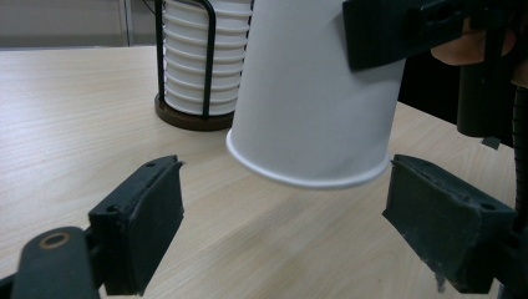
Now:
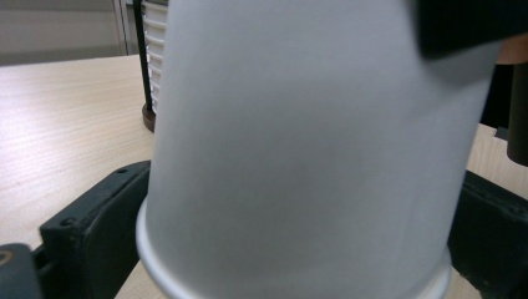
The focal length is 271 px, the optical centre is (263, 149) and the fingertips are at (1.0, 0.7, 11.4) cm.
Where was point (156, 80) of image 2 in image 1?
[171, 72]
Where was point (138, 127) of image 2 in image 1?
[151, 116]
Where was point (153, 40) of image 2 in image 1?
[172, 35]
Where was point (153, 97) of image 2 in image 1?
[166, 88]
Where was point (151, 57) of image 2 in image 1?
[167, 51]
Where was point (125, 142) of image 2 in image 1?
[140, 129]
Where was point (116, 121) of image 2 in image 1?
[129, 109]
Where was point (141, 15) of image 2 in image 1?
[161, 11]
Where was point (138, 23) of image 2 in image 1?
[158, 17]
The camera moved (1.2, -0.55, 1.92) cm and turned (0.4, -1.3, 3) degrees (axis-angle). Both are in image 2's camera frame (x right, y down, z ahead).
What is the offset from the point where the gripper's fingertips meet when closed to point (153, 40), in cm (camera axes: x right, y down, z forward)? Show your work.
In image 1: (172, 35)
Lens distortion: small
Without the rotation = (172, 35) rotated by (-0.4, 1.3, -3) degrees = (173, 43)
Disparity in x = 173 - 153 = 20 px
Pixels from centre = 173 - 263 = -90 px
Depth = (focal length * move right - pixels from centre * move ahead) / disparity = (271 * 1.2 - (-90) * 1.92) / 20 = (325.2 - (-172.8)) / 20 = 498 / 20 = 24.9 cm
Right of the camera = (x - centre x) * depth / focal length = (153 - 263) * 24.9 / 271 = -10.1 cm
Down from the camera = (y - centre y) * depth / focal length = (40 - 149) * 24.9 / 271 = -10.0 cm
Offset = (right, down, depth) - fingertips = (-10.1, -10.0, 24.9) - (1.0, 0.7, 11.4) = (-11.1, -10.7, 13.5) cm
Would closing now pinch that exact spot? no
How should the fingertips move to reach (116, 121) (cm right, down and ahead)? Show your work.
In image 1: (129, 109)
Lens distortion: small
Without the rotation = (129, 109) rotated by (-0.4, 1.3, -3) degrees = (135, 118)
Disparity in x = 135 - 116 = 19 px
Pixels from centre = 135 - 263 = -128 px
Depth = (focal length * move right - pixels from centre * move ahead) / disparity = (271 * 1.2 - (-128) * 1.92) / 19 = (325.2 - (-245.76)) / 19 = 570.96 / 19 = 30.1 cm
Right of the camera: about -16.5 cm
Down from the camera: about -3.2 cm
Offset = (right, down, depth) - fingertips = (-16.5, -3.2, 30.1) - (1.0, 0.7, 11.4) = (-17.5, -3.9, 18.7) cm
Would closing now pinch that exact spot? no
